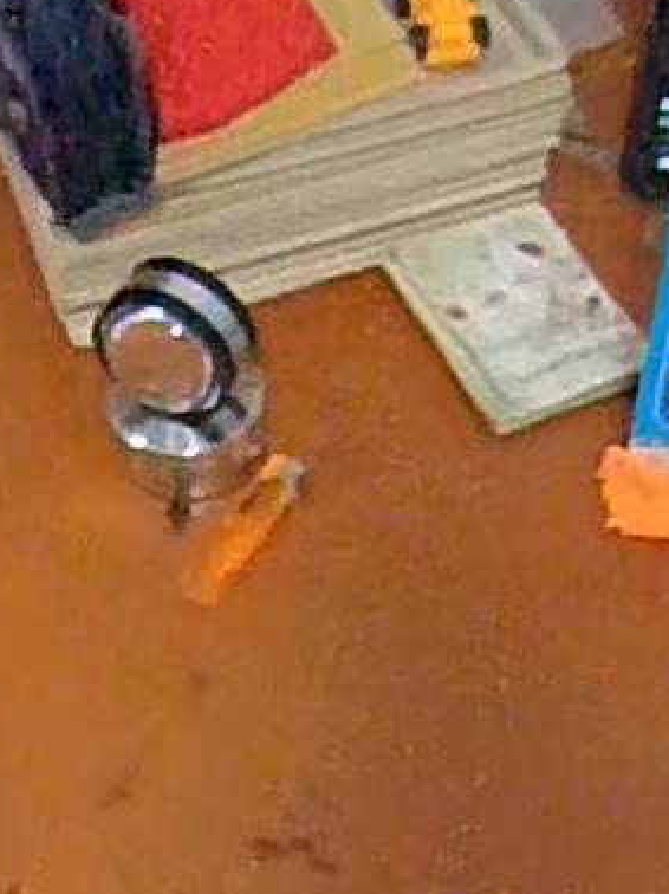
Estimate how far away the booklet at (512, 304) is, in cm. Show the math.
Opposite edges: (454, 223), (578, 408)
Physical size ≈ 11.0 cm
Size in pixels = √((578 - 454)² + (408 - 223)²) = 223 px
Focal length ≈ 1600 px
Distance = focal length × physical size / size in pixels = 1600 × 11.0 / 223 = 78.9 cm
